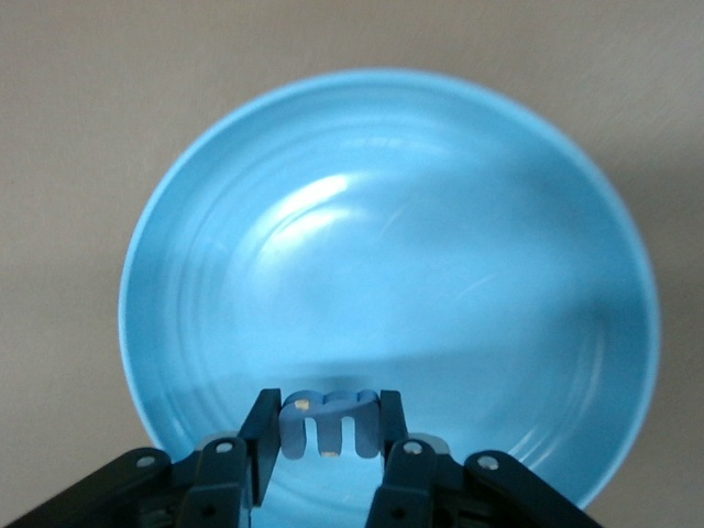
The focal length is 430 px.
Estimate the distance from the camera to point (271, 281).
18.0 cm, roughly.
Locate a plate and estimate the distance from the camera (centimeters). (Use 'N/A' if it's out of view.)
(385, 243), 17.2 cm
Estimate depth: point (310, 227).
Maybe 17.4 cm.
